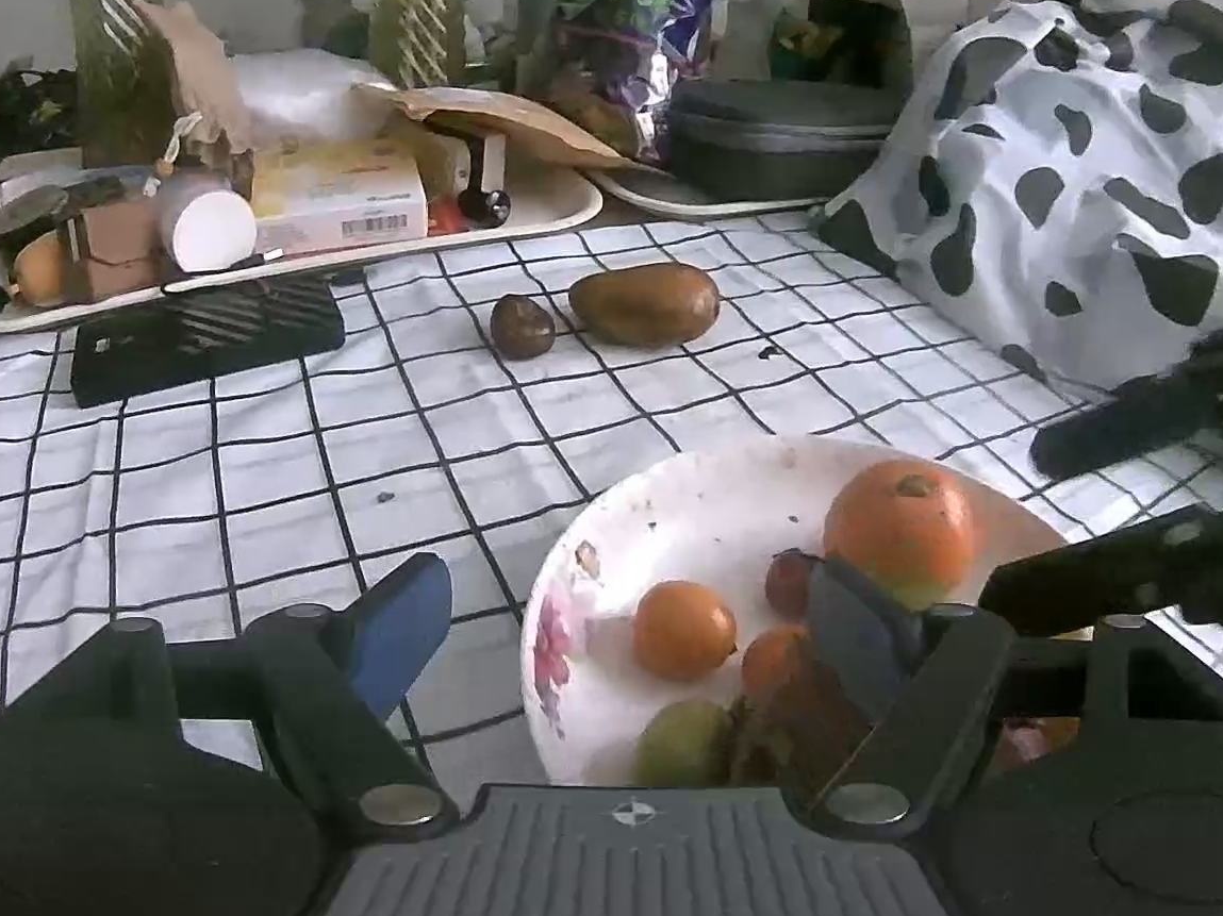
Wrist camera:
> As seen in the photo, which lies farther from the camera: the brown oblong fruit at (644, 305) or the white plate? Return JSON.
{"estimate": "brown oblong fruit"}
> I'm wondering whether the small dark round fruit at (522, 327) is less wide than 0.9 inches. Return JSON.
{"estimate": false}
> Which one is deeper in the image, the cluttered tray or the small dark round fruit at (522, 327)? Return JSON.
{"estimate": "cluttered tray"}
